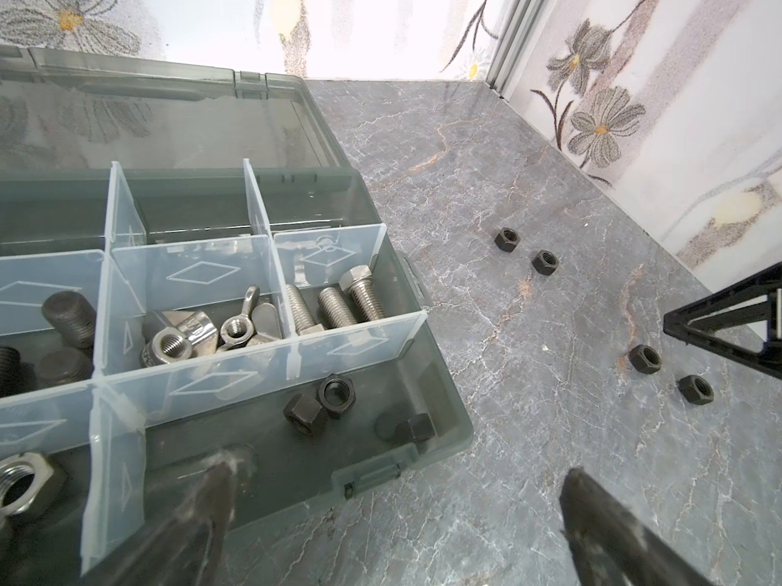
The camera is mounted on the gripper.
With a horizontal ruler's zero at the left edge of the photo, which has the smaller reading, the black screw at 68,310 or the black hex nut at 506,239?
the black screw
If I poke the left side of the black hex nut at 506,239, as seen in the image, does it move closer to the black screw at 68,310?
no
Suppose a depth sensor read the black hex nut at 506,239 as exactly as far away as the black screw at 68,310, and the reading for the black screw at 68,310 was accurate. Was the reading for the black hex nut at 506,239 too high or too low?
too low
Which half of the photo, right or left, would you crop off to get rid of the part of the dark grey-green plastic organizer case at 87,184?
left
